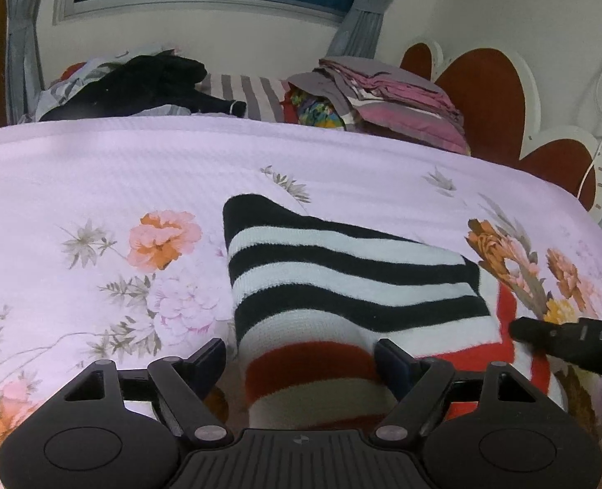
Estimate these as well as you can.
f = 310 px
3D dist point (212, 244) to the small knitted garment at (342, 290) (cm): 11.4
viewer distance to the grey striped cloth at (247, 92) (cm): 128.1
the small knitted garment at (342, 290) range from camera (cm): 16.1
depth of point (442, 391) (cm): 7.4
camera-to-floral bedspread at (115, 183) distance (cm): 24.7
